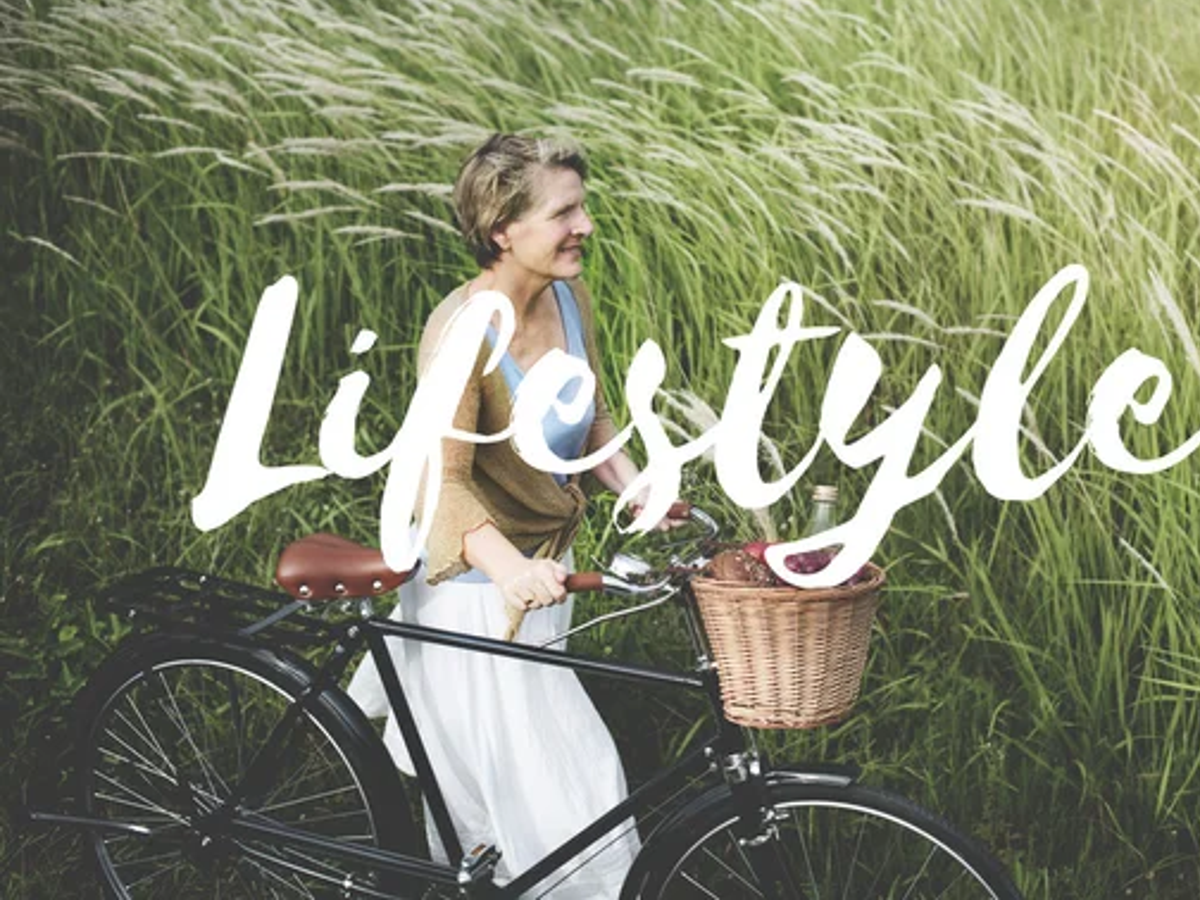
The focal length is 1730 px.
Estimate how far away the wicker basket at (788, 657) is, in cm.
252.1
